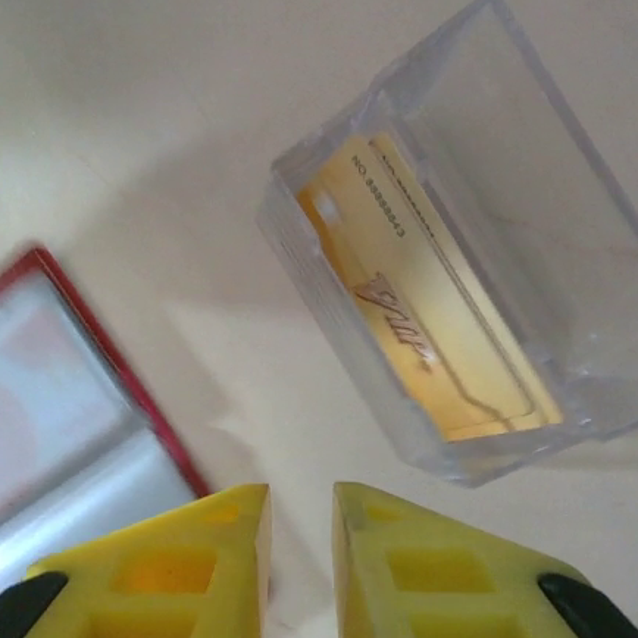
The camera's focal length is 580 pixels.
What distance lies between the gold credit card located at (459,360) and the tips of the gripper? Give it in cm. Number only.
7.8
